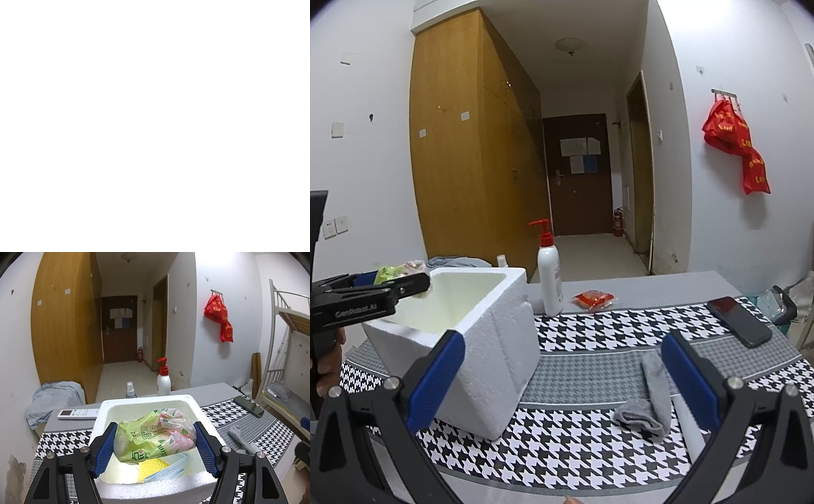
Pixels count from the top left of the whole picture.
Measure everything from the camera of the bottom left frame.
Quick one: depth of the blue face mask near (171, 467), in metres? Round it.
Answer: roughly 0.17 m
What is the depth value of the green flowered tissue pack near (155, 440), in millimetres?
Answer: roughly 91 mm
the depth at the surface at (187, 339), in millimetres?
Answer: roughly 1525 mm
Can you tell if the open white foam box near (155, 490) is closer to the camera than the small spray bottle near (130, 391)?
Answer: yes
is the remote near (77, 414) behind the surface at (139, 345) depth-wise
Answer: no
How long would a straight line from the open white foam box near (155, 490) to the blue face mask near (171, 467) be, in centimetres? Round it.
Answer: roughly 11 cm
